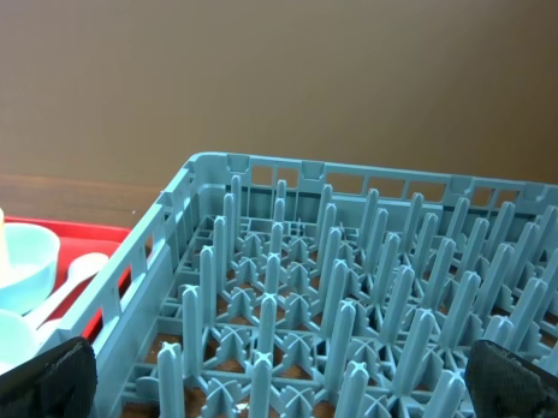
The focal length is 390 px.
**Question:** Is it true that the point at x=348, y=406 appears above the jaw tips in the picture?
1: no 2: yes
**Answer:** 1

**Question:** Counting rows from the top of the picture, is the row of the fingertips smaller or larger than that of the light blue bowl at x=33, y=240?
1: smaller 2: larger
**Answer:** 2

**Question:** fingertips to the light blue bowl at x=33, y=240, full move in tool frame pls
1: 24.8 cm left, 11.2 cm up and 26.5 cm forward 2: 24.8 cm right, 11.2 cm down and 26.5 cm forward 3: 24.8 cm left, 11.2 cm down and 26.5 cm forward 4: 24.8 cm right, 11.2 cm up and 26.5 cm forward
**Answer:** 3

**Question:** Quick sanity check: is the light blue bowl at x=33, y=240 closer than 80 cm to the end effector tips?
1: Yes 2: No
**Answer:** 1

